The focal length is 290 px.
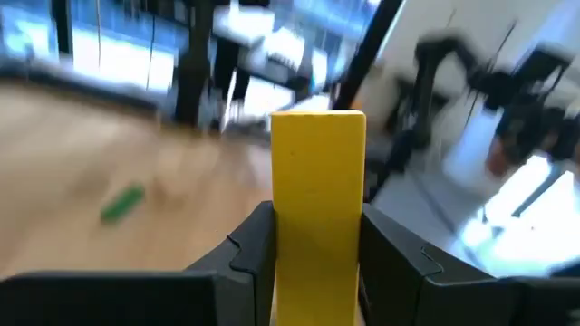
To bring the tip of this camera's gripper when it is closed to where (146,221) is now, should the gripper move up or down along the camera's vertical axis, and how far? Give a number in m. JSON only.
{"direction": "down", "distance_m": 0.070}

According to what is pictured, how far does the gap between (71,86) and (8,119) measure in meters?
0.158

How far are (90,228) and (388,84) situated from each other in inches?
140.01

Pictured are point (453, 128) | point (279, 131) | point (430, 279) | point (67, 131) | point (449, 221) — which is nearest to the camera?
point (430, 279)

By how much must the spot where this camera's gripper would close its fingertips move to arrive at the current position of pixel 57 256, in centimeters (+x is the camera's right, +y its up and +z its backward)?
(-31.4, -9.9, -26.4)

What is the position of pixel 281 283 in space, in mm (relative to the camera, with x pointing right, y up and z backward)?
(-4, -41, -102)

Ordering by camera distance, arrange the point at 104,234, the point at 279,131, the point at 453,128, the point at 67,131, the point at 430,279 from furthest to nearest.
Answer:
the point at 453,128
the point at 67,131
the point at 104,234
the point at 279,131
the point at 430,279

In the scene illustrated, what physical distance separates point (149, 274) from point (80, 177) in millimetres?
560

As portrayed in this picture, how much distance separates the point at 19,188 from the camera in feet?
1.408

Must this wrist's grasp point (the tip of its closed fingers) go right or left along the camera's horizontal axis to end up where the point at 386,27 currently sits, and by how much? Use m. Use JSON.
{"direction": "right", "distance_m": 0.191}

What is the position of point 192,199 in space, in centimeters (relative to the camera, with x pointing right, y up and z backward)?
(-18.3, -6.2, -53.5)

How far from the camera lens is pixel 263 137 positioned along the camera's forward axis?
2.607ft

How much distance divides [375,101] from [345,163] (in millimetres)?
3709

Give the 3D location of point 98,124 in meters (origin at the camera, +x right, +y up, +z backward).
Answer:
(-0.406, 0.086, -0.606)

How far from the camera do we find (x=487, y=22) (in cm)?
293.9

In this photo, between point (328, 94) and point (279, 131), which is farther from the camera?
point (328, 94)

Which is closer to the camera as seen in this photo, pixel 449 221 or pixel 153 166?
pixel 153 166

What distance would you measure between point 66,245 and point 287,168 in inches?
17.13

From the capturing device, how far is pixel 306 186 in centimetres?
9.4

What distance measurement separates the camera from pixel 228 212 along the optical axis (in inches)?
21.40

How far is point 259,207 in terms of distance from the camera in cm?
9.8

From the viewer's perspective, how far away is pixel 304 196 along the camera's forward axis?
95 mm

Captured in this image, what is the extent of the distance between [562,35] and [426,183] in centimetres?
186.4

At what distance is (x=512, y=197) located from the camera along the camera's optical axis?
324.9 cm

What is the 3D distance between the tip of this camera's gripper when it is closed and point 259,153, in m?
0.640

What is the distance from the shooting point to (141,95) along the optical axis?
2.356 ft

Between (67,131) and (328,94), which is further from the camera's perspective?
(328,94)
